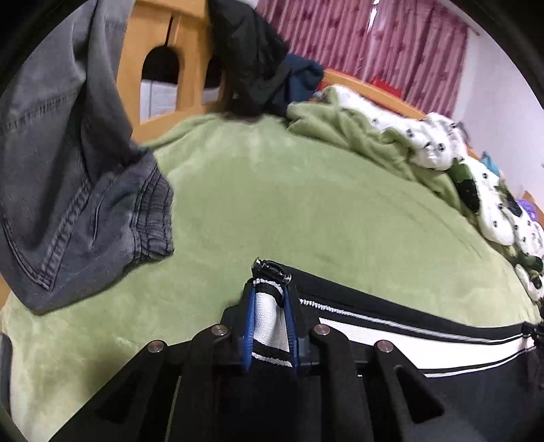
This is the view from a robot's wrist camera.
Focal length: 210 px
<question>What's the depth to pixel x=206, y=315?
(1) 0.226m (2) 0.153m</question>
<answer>2</answer>
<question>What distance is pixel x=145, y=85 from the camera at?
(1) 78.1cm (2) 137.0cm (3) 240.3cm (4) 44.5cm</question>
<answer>1</answer>
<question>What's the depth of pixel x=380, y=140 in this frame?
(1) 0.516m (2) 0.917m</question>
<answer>1</answer>
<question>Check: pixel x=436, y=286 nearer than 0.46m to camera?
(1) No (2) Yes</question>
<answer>2</answer>
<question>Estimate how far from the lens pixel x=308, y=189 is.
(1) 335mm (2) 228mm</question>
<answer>1</answer>
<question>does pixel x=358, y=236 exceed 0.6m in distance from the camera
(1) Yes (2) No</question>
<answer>2</answer>
